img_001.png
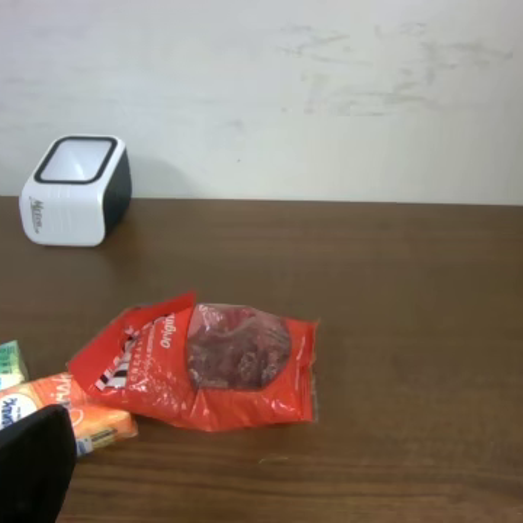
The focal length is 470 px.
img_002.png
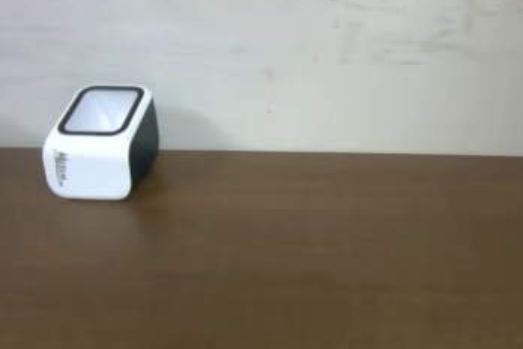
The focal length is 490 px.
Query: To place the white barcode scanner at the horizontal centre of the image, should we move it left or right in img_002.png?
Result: right
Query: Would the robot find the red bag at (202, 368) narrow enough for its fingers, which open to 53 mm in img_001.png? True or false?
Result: false
